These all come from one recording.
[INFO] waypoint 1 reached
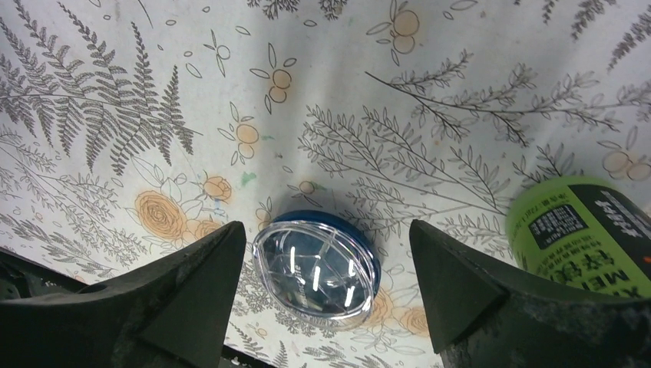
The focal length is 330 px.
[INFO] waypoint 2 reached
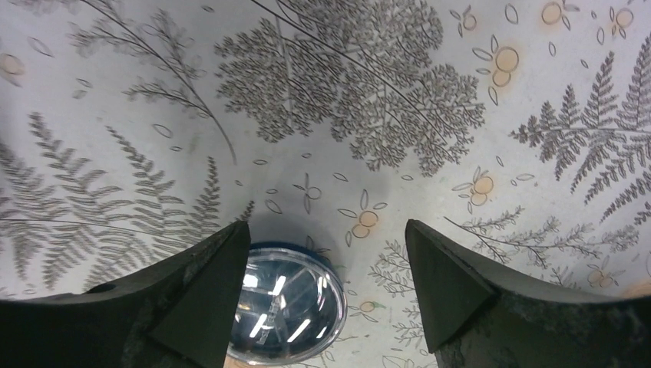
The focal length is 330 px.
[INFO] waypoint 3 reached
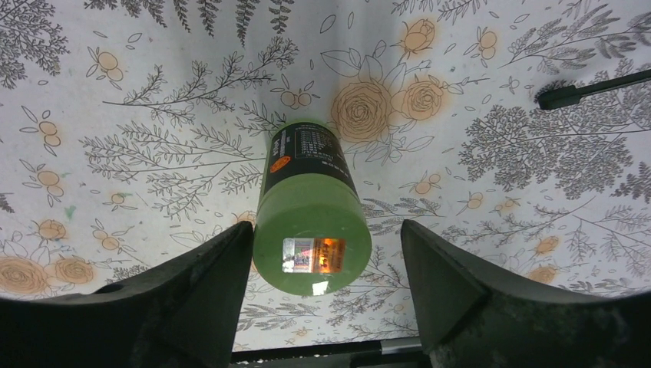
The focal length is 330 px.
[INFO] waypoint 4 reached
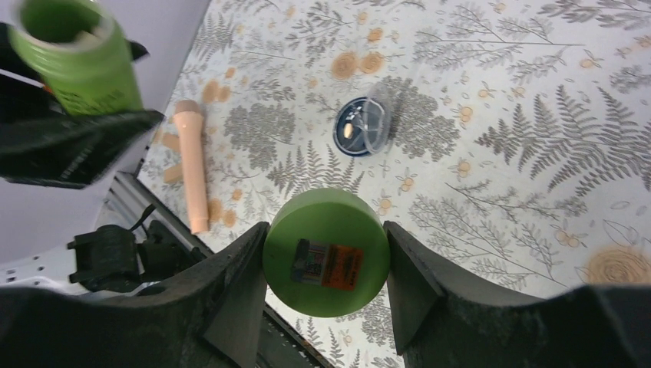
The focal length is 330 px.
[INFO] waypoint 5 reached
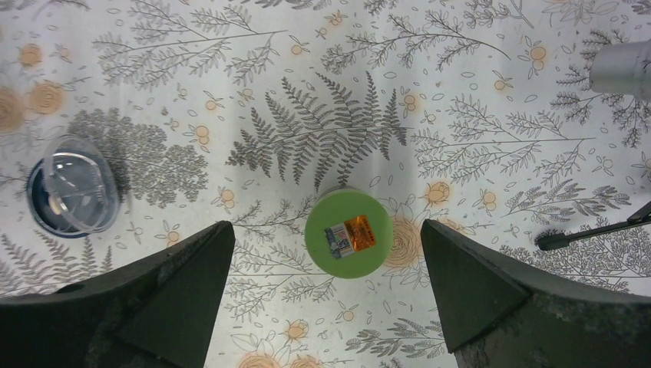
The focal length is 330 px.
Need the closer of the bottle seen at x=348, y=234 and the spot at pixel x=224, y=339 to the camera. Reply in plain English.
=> The bottle seen at x=348, y=234 is in front.
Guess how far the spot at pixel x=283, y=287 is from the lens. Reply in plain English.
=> Depth: 0.292 metres.
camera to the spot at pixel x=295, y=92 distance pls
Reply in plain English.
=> About 0.286 metres.
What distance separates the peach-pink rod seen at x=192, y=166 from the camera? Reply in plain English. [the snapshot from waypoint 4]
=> The peach-pink rod seen at x=192, y=166 sits about 0.546 metres away.
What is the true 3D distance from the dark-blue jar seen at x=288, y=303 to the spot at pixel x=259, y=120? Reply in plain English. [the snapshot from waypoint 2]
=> The distance is about 0.096 metres.
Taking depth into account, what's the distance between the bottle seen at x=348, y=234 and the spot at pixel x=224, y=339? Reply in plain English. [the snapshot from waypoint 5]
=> Straight line: 0.189 metres.
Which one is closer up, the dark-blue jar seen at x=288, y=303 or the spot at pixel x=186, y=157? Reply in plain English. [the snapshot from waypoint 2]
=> That would be the spot at pixel x=186, y=157.
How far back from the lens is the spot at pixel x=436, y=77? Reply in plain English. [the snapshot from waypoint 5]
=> It's about 0.284 metres away.
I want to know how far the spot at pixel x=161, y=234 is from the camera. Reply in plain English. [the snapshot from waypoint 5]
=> It's about 0.292 metres away.
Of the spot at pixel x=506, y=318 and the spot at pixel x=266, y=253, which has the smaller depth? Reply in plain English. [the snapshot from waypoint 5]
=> The spot at pixel x=506, y=318 is in front.
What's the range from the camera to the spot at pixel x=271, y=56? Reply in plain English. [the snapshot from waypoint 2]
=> Around 0.135 metres.
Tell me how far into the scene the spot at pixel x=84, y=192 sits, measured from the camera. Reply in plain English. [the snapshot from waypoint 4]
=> Maybe 0.713 metres.
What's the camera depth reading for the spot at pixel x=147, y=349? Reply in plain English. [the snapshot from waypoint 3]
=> Around 0.066 metres.
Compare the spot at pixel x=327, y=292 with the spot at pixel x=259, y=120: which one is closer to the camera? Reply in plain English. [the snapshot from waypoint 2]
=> The spot at pixel x=259, y=120, it seems.
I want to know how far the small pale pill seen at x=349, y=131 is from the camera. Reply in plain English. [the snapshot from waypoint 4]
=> It's roughly 0.410 metres from the lens.
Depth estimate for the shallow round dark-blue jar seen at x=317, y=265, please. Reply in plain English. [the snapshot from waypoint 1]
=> It's roughly 0.187 metres from the lens.
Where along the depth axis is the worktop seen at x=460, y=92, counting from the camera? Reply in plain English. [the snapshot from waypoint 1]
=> Close to 0.141 metres.
